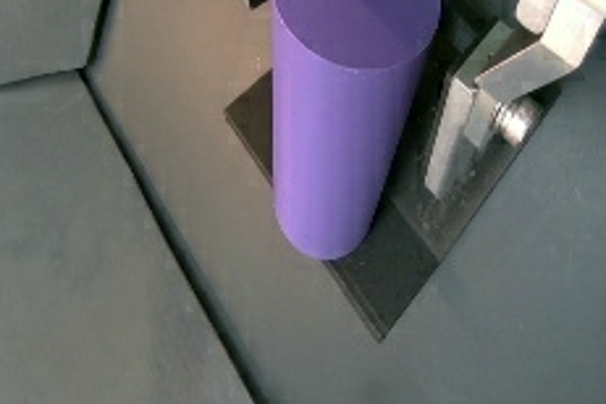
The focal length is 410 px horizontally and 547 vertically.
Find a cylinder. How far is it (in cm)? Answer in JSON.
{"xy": [358, 9], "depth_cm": 11.4}
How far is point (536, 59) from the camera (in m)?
0.091
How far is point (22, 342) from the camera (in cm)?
28.7
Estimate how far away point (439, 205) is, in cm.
19.1
